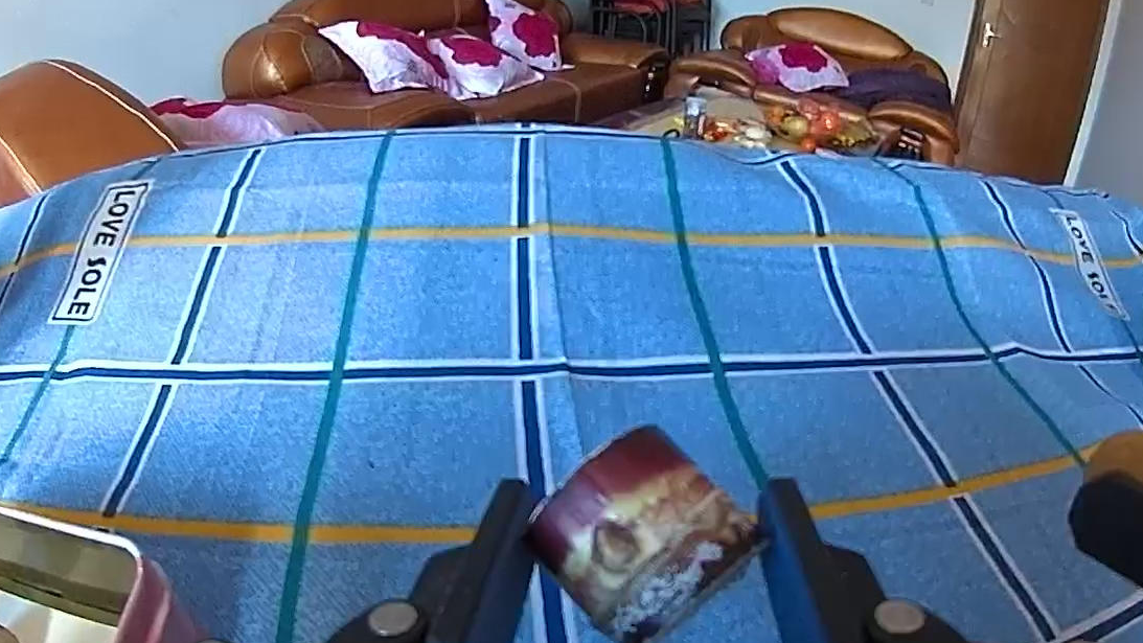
1. Is the breadth of the dark red snack located at (639, 533) smaller than 2 cm?
nope
